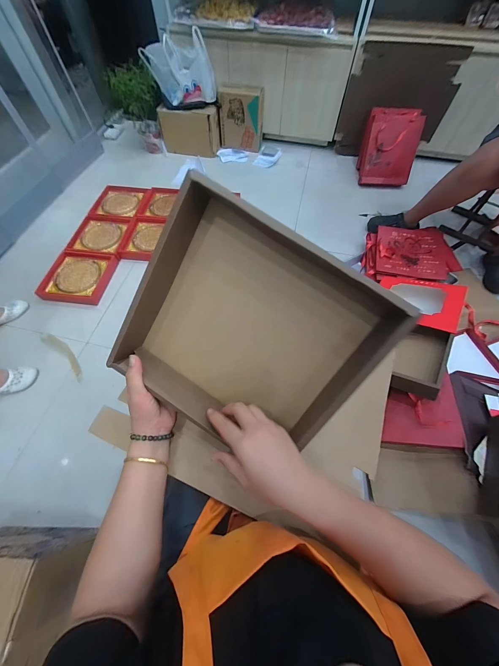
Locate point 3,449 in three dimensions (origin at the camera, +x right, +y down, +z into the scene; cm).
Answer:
(-92.0, 43.6, 92.5)

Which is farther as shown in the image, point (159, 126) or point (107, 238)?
point (159, 126)

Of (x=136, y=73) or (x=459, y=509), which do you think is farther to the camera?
(x=136, y=73)

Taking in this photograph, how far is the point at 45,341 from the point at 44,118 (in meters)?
1.542

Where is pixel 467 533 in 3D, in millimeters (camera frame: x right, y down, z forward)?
(672, 616, 762)

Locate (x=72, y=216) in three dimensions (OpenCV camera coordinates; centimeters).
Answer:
(-113.2, -74.8, 158.7)

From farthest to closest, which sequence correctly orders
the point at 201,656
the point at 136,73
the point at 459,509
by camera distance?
the point at 136,73, the point at 459,509, the point at 201,656

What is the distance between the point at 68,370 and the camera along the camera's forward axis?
107.1cm

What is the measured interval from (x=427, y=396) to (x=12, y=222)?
7.212 feet

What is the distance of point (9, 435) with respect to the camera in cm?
94.8

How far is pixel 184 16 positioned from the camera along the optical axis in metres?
1.418

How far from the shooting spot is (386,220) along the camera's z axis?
4.969 feet

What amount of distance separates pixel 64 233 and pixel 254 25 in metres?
1.620

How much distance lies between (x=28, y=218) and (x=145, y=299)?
5.721 feet

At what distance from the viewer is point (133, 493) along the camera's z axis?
0.355 meters

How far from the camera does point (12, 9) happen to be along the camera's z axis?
1.292m

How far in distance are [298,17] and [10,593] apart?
255.1cm

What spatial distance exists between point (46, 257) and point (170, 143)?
118.5cm

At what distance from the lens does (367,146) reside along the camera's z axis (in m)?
1.613

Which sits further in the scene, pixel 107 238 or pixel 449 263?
pixel 107 238

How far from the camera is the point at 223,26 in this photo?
1.397m

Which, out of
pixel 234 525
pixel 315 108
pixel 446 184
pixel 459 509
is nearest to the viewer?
pixel 234 525

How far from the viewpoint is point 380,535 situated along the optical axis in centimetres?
28.7
